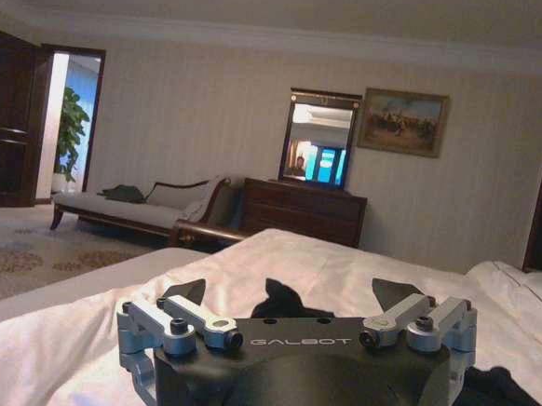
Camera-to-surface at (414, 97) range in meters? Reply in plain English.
The surface at (414, 97) is at a depth of 3.62 metres.
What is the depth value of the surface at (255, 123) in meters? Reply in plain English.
The range from the camera to the surface at (255, 123) is 3.96 metres.
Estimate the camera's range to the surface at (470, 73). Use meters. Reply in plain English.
From where the picture was taken, the surface at (470, 73) is about 3.52 metres away.
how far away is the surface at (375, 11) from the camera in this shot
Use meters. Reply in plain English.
The z-distance from the camera to the surface at (375, 11) is 3.16 metres.
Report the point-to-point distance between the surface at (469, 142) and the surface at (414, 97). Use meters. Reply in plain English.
The distance separating the surface at (469, 142) and the surface at (414, 97) is roughly 0.69 metres.
